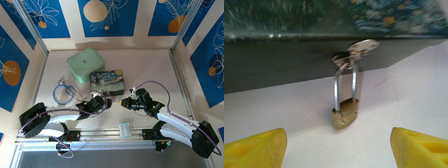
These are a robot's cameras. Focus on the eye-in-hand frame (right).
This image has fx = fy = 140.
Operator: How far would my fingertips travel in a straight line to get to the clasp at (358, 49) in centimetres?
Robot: roughly 5.9 cm
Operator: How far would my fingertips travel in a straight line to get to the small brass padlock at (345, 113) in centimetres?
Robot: roughly 3.8 cm
